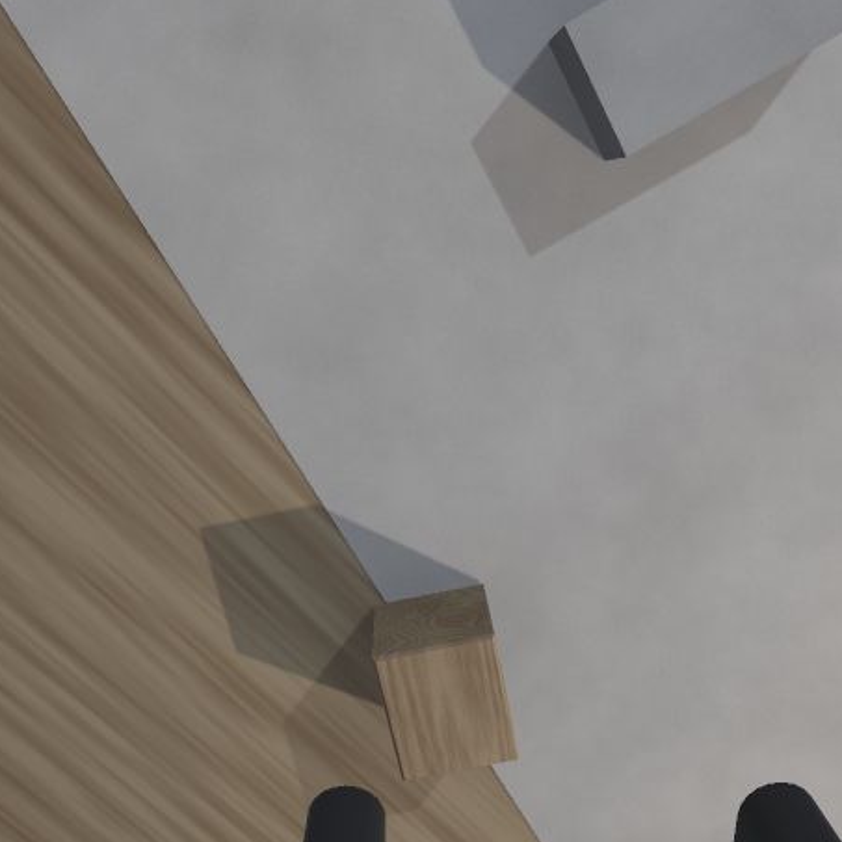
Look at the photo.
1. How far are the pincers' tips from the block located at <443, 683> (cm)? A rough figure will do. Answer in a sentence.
It's 12 cm.
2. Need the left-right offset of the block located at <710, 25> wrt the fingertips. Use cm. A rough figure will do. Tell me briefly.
5 cm to the right, more or less.
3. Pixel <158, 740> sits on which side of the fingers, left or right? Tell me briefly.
Left for pixel <158, 740>.
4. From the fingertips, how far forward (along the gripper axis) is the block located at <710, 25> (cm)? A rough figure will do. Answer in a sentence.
The block located at <710, 25> is 13 cm ahead.
